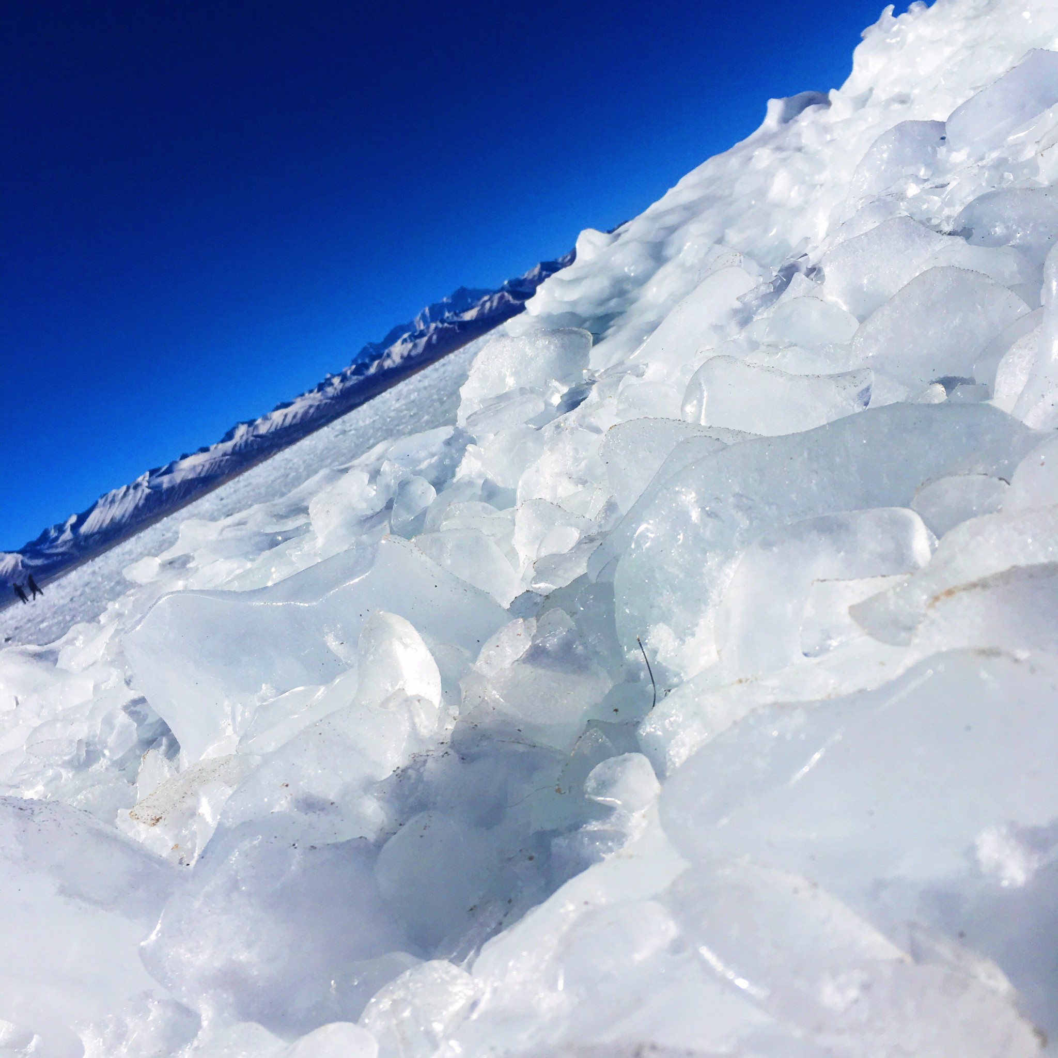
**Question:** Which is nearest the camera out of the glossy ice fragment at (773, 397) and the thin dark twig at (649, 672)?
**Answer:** thin dark twig

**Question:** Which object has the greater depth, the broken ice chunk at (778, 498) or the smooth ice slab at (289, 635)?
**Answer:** smooth ice slab

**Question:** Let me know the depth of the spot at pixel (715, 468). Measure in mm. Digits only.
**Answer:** 916

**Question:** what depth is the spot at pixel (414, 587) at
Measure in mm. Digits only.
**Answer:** 1138

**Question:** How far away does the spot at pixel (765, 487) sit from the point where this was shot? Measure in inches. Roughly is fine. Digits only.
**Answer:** 35

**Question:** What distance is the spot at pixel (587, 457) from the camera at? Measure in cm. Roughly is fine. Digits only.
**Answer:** 160

